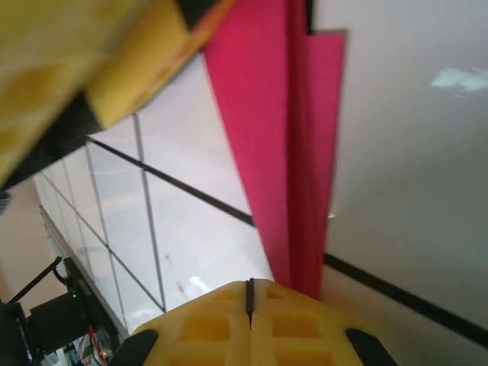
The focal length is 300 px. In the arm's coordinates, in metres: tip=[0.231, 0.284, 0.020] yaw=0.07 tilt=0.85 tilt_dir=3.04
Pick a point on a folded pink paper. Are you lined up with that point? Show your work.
Folded pink paper: pixel (282, 152)
Where the gripper would land if lowered straight down: (275, 281)
Offset right in the image ~ 0.004 m
Offset up in the image ~ 0.045 m
Image right, in the arm's axes = (cos(yaw), sin(yaw)) = (cos(0.07), sin(0.07)) = (0.998, 0.070)
Image up, in the arm's axes = (-sin(yaw), cos(yaw)) = (-0.070, 0.998)
Move = offset right * image right + offset up * image up = 0.004 * (0.998, 0.070) + 0.045 * (-0.070, 0.998) = (0.001, 0.045) m
Goal = tip + move = (0.231, 0.284) + (0.001, 0.045) = (0.232, 0.329) m
Distance to move = sqrt(0.001**2 + 0.045**2) = 0.045 m
Lined up (within 0.02 m)? 0.045 >= 0.02, so no
